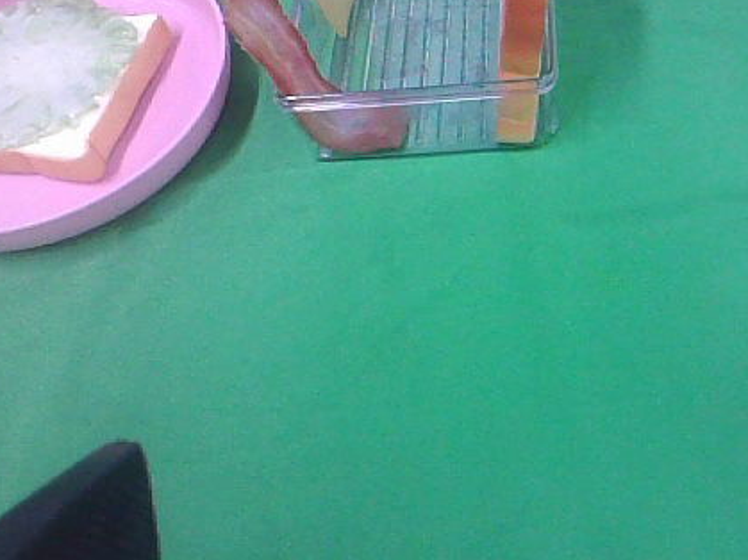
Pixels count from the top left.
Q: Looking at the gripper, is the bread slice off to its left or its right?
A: Left!
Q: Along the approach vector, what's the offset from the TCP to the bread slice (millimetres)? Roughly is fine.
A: Around 327 mm to go.
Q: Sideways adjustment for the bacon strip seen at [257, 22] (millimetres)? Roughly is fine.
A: It comes to 84 mm to the left.
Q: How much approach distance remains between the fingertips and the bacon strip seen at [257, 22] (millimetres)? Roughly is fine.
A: About 310 mm, forward only.
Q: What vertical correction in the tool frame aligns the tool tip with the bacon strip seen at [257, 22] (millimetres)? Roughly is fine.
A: Looks like 29 mm up.
